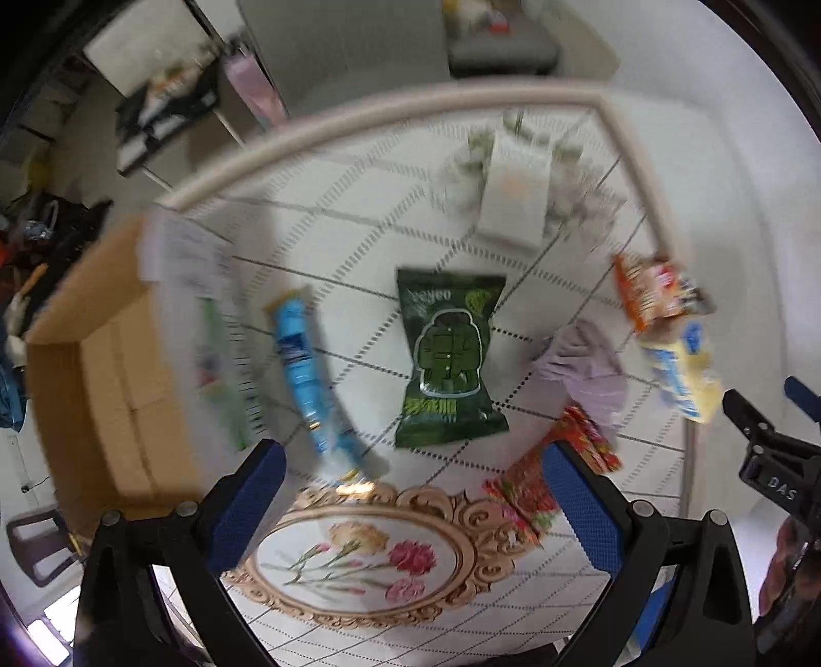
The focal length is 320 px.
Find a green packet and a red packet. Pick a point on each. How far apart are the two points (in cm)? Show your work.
Green packet: pixel (448, 359), depth ≈ 20.8 cm
Red packet: pixel (532, 481), depth ≈ 22.0 cm
Difference across the image ≈ 12.0 cm
Depth difference = 22.0 - 20.8 = 1.2 cm
Total distance = √(difference across the image² + depth difference²) = √(12.0² + 1.2²) = 12.1 cm
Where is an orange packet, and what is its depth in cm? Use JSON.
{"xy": [656, 295], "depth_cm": 19.9}
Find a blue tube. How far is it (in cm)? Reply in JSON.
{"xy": [307, 379], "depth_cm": 22.6}
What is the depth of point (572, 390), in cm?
22.3
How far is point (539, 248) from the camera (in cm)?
23.7
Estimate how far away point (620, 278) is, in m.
0.231
